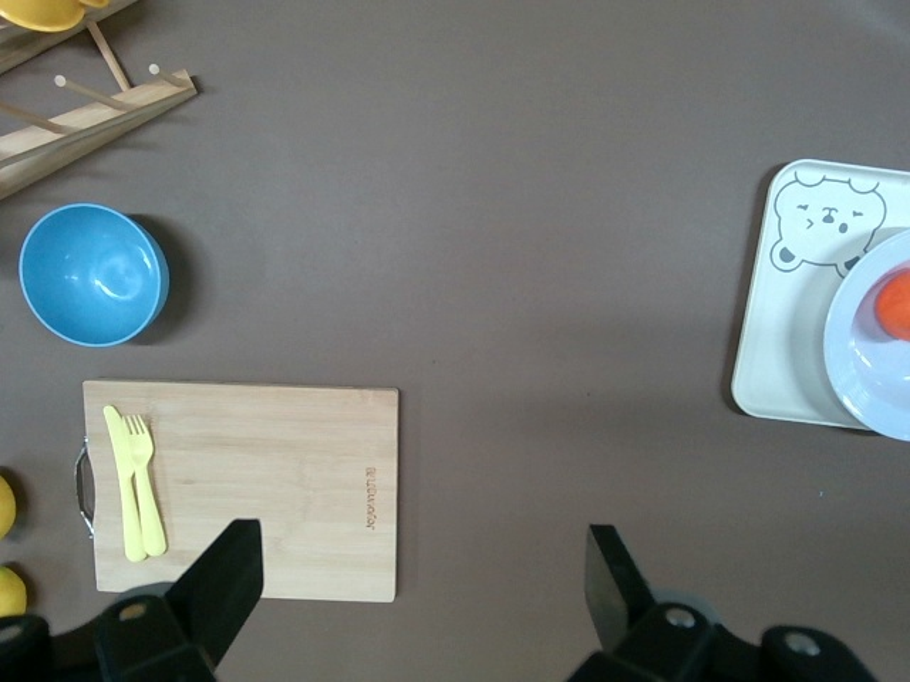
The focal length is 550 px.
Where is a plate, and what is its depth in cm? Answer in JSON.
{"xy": [870, 372], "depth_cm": 58.1}
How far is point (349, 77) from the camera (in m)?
0.545
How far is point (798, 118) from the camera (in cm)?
55.1
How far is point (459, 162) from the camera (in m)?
0.557
